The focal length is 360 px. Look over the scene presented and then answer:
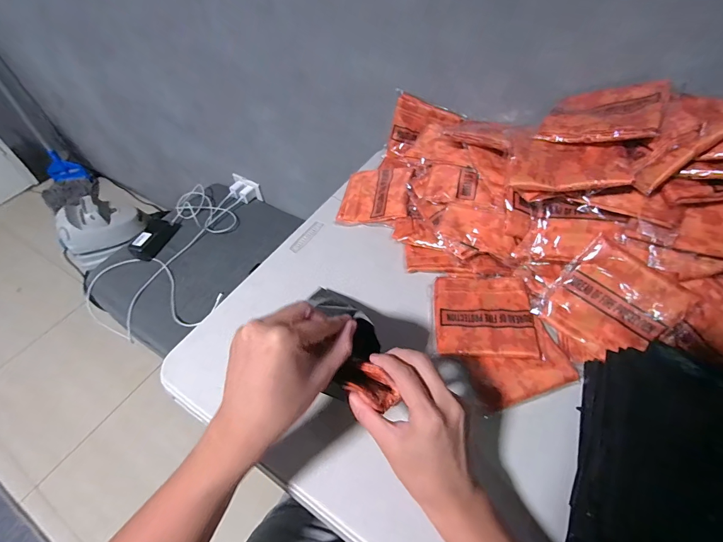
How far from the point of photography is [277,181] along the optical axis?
1116 millimetres

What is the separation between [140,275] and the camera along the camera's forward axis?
104.1cm

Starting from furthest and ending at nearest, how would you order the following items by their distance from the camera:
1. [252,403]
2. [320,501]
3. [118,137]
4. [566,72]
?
[118,137]
[566,72]
[320,501]
[252,403]

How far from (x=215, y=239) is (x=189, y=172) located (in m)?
0.548

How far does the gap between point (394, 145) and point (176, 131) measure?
1.043m

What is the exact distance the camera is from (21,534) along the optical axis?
97.8 cm

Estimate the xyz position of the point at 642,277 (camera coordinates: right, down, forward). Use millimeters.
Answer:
(336, 8, 428)

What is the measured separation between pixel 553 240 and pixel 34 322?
1812 mm

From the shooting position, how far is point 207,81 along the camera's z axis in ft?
3.311

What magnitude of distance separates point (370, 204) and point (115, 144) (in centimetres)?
164.4

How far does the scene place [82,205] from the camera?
1.267m

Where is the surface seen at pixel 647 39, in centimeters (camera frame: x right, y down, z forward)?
(33.9, -27.5, 42.3)

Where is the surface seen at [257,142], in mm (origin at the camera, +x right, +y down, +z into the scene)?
(-310, -382, 1063)

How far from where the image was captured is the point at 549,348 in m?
0.452

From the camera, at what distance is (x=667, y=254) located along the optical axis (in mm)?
431

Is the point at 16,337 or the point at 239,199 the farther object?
the point at 16,337

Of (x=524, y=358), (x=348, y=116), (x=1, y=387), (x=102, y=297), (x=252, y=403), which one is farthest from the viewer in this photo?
(x=1, y=387)

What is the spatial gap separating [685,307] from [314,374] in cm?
43.5

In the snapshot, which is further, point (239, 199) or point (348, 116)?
point (239, 199)

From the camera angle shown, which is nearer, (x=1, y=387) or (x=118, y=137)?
(x=1, y=387)

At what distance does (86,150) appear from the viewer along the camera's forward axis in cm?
182.6

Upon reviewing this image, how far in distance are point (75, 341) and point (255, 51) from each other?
1.322m

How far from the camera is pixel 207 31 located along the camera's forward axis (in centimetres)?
85.0
